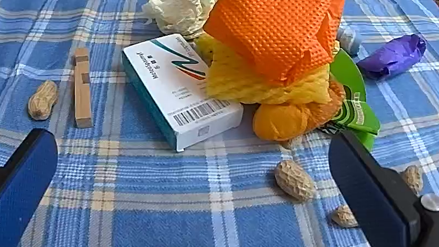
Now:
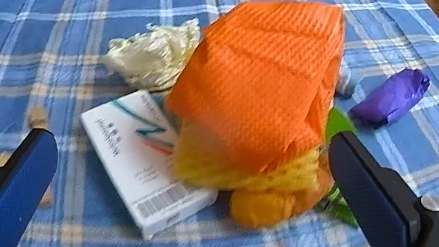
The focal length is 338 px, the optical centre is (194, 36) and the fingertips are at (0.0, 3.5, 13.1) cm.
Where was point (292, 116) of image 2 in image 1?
[306, 29]
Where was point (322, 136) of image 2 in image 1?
[331, 57]
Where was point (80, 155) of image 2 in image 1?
[119, 86]
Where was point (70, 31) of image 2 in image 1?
out of view
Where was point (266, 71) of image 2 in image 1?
out of view
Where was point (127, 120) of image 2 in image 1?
[164, 53]
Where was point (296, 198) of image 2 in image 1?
[311, 110]
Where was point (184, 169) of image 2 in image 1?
[215, 87]
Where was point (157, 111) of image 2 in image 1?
[189, 49]
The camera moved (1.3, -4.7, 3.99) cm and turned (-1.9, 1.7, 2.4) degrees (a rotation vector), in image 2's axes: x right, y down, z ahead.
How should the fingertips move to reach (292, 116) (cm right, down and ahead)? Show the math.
Same point in image 1: (306, 29)
Lens distortion: small
Corrected for the turn = (306, 29) rotated by (1.9, -1.7, -2.4) degrees = (295, 13)
Shift in y = 13 - 116 = -103 px
Pixels from centre = 13 - 36 = -23 px
Depth = (focal length * move down - pixels from centre * move ahead) / shift = (338 * (-4.7) - (-23) * 3.99) / (-103) = (-1588.6 - (-91.77)) / (-103) = -1496.83 / (-103) = 14.5 cm
Right of the camera ≈ 4.4 cm
Down from the camera ≈ 3.6 cm
Offset = (right, down, depth) - fingertips = (4.4, 3.6, 14.5) - (0.0, 3.5, 13.1) = (4.4, 0.1, 1.4) cm
Between the fingers? maybe
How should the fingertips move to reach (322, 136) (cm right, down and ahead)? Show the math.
Same point in image 1: (331, 57)
Lens distortion: too large to triangulate
Depth by eye ≈ 15.5 cm
Right of the camera ≈ 6.4 cm
Down from the camera ≈ 5.0 cm
Offset = (right, down, depth) - fingertips = (6.4, 5.0, 15.5) - (0.0, 3.5, 13.1) = (6.4, 1.5, 2.4) cm
Between the fingers? no
